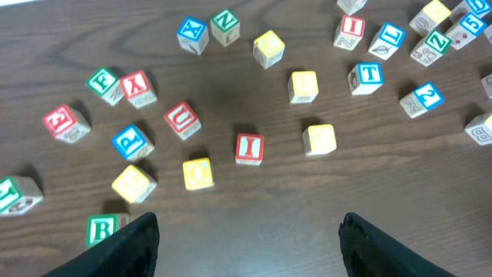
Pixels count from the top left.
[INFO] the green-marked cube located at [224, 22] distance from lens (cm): 33
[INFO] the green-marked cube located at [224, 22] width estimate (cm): 4
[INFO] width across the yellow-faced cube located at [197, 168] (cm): 3
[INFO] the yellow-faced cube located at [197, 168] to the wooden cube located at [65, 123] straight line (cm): 16
